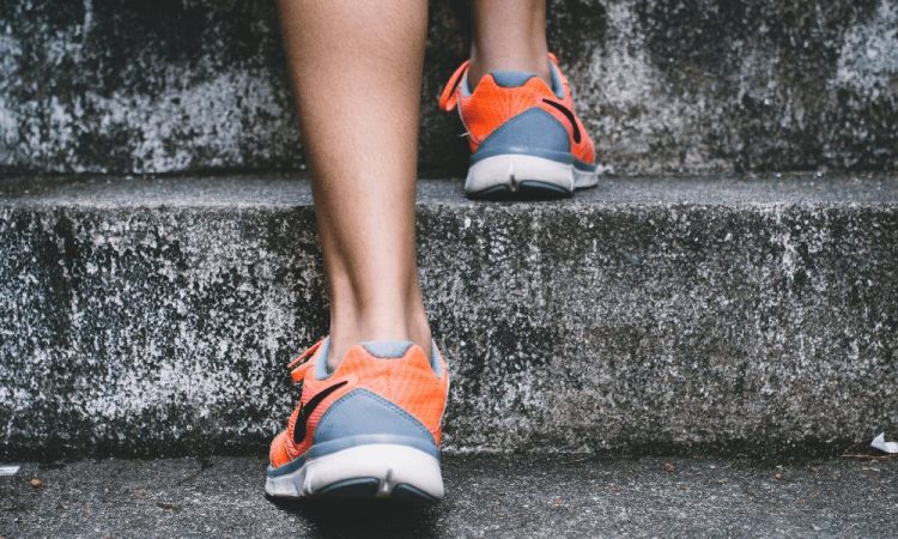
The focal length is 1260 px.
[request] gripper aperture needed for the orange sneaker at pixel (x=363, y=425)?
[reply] 4.1 in
